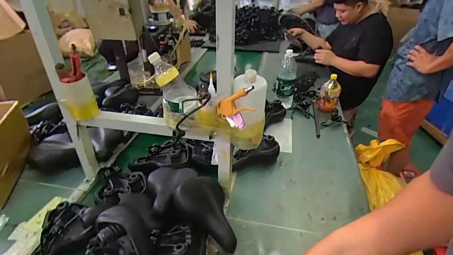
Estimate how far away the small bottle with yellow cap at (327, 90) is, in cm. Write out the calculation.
Opposite edges: (334, 73), (324, 111)
True size ≈ 21.6 cm
Apparent size = √((334 - 324)² + (111 - 73)²) = 39 px
Focal length ≈ 270 px
Depth = focal length · true size / apparent size = 270 · 21.6 / 39 = 149.5 cm
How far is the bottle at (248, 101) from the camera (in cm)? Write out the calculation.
Opposite edges: (251, 69), (247, 149)
True size ≈ 23.2 cm
Apparent size = √((251 - 247)² + (149 - 69)²) = 80 px
Depth = focal length · true size / apparent size = 270 · 23.2 / 80 = 78.3 cm
